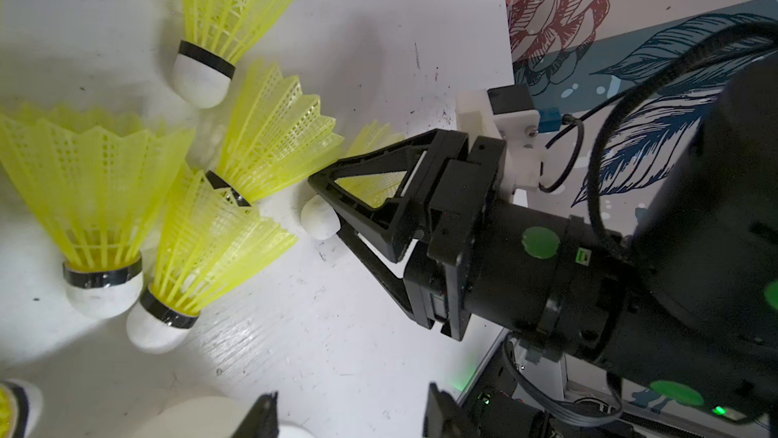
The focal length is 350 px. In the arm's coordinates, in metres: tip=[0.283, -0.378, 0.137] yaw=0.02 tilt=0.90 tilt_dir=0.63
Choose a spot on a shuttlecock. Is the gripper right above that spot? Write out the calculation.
Shuttlecock: at (92, 169)
Going straight down, the gripper lands at: (190, 316)
Gap right in the picture ≈ -0.048 m
Gap up in the picture ≈ 0.064 m
Picture right, in the arm's axes = (cos(yaw), sin(yaw)) = (cos(0.02), sin(0.02)) = (1.000, 0.020)
Picture up, in the arm's axes = (-sin(yaw), cos(yaw)) = (-0.020, 1.000)
Move = gap right × picture right + gap up × picture up = -0.048 × (1.000, 0.020) + 0.064 × (-0.020, 1.000) = (-0.049, 0.063) m
Target = tip + move = (0.283, -0.378) + (-0.049, 0.063) = (0.234, -0.315) m
Length of the move = √((-0.049)² + 0.063²) = 0.080 m
Lined up (within 0.02 m)? 0.080 ≥ 0.02, so no
